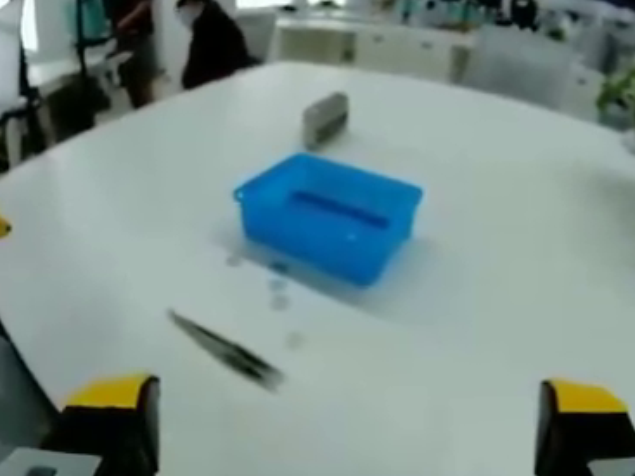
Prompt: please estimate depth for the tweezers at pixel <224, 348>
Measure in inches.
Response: Estimated at 11 inches.

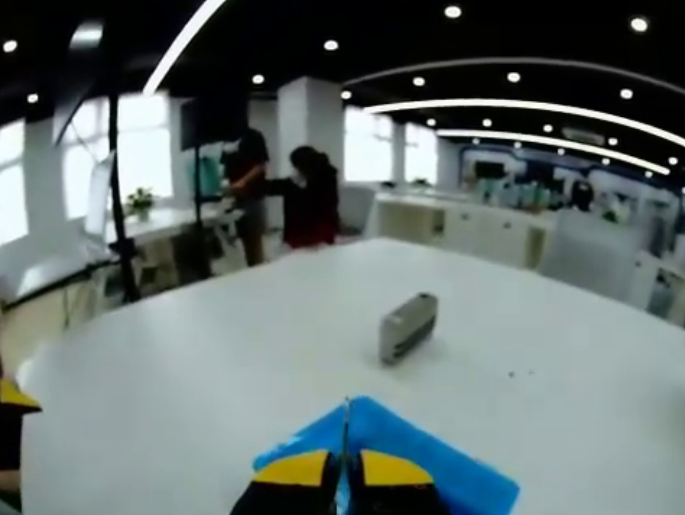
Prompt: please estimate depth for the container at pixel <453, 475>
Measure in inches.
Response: Estimated at 7 inches.

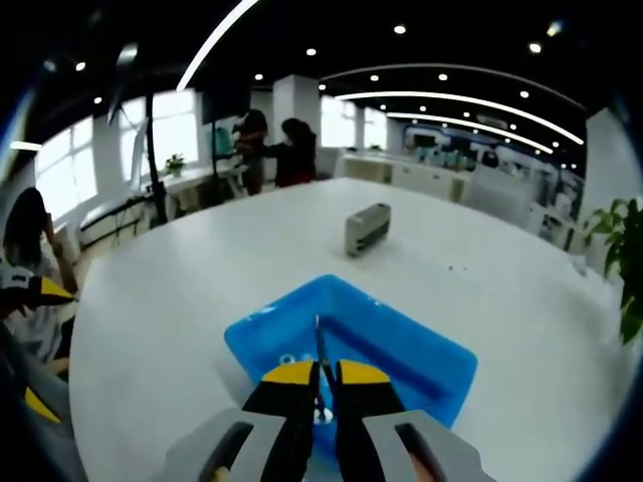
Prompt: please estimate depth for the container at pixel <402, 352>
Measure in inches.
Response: Estimated at 7 inches.

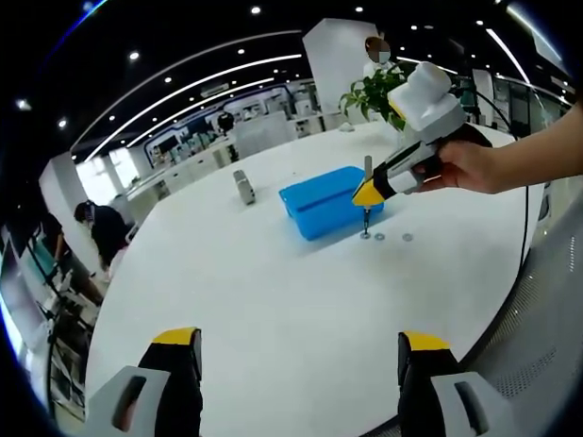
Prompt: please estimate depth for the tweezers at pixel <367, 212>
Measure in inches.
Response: Estimated at 10 inches.

